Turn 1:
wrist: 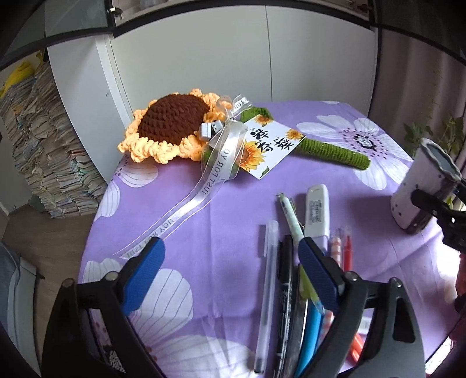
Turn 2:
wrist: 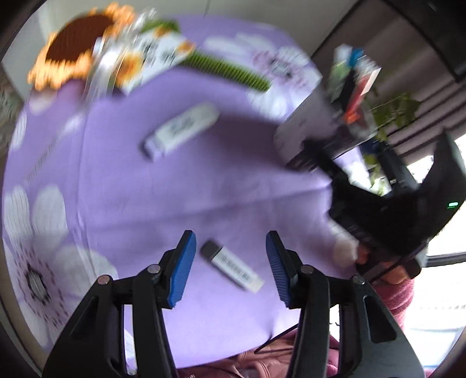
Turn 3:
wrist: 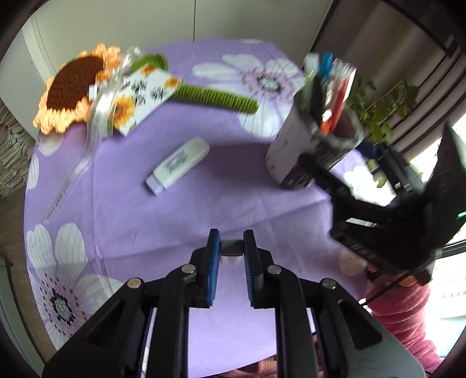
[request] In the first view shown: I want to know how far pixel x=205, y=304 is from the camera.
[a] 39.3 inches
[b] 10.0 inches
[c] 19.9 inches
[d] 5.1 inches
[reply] d
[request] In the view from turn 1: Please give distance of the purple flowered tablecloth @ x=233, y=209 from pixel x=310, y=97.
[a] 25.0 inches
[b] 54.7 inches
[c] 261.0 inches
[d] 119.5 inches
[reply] a
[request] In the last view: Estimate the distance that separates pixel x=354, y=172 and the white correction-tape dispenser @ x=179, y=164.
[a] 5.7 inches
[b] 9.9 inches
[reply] b
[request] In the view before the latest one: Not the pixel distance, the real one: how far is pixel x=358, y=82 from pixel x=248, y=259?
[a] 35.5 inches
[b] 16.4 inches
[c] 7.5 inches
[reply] c
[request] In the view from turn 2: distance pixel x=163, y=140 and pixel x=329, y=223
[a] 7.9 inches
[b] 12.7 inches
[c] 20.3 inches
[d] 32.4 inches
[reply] a
